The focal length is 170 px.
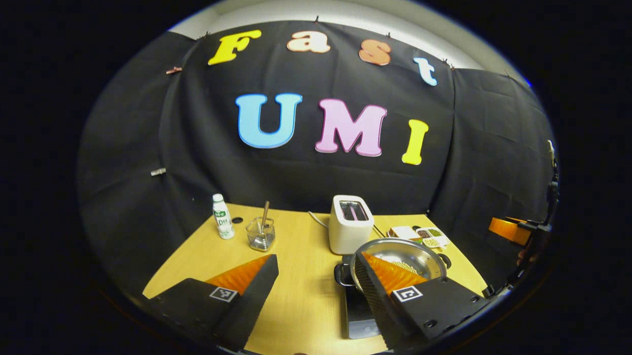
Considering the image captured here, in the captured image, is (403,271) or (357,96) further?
(357,96)

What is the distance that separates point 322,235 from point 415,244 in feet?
1.22

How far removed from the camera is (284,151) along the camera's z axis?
785 mm

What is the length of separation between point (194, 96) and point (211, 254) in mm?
921

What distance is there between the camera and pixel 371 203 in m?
0.88

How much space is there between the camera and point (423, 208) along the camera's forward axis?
916 millimetres

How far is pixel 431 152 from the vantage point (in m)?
0.81

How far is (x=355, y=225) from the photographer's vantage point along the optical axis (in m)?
0.46

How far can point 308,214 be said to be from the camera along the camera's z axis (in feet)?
2.62

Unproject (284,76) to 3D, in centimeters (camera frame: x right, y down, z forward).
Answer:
(-15.7, -58.0, 65.6)

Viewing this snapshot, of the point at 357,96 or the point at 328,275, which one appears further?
the point at 357,96

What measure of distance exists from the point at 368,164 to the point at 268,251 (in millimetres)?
659

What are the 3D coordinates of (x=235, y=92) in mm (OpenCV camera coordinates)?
(-414, -505, 660)

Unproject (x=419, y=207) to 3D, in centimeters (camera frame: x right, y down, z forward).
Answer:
(69.1, 22.1, 91.0)

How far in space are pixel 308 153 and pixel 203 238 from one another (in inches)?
25.60

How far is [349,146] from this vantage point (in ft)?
2.58

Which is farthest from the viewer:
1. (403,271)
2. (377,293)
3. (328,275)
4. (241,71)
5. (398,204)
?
(398,204)

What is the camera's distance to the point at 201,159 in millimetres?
739

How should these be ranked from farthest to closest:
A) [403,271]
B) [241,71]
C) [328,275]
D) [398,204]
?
[398,204], [241,71], [328,275], [403,271]

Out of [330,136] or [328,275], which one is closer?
[328,275]

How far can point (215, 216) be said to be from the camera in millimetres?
494

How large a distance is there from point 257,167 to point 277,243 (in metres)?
0.45

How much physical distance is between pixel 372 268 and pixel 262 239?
18.73 inches
